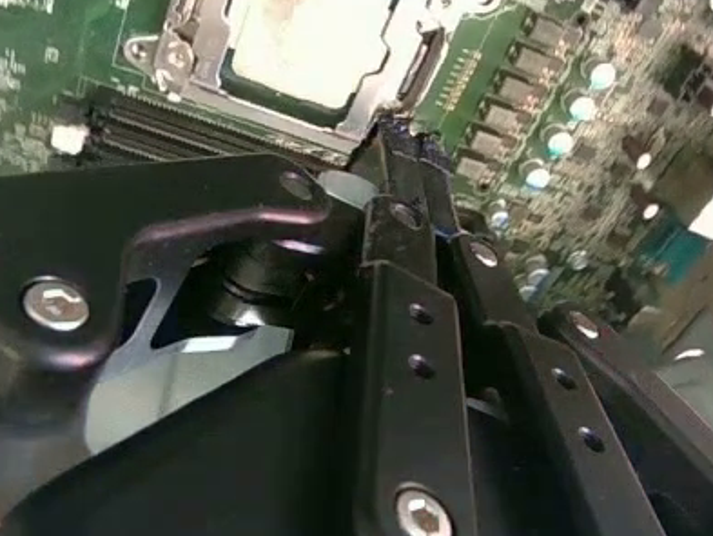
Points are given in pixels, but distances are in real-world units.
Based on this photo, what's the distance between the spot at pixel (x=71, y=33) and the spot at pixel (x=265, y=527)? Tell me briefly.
Estimated: 7.7 inches.
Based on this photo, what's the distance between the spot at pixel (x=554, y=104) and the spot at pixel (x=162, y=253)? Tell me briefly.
Estimated: 7.2 inches.
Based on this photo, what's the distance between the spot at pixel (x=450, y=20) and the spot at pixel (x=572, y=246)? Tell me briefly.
Estimated: 4.1 inches.
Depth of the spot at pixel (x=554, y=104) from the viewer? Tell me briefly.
Its depth is about 9.4 inches.
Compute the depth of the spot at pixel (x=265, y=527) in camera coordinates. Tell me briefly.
About 2.6 inches.
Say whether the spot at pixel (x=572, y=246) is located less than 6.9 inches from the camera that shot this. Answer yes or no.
No.
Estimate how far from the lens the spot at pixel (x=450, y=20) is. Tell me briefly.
The spot at pixel (x=450, y=20) sits about 8.4 inches away.
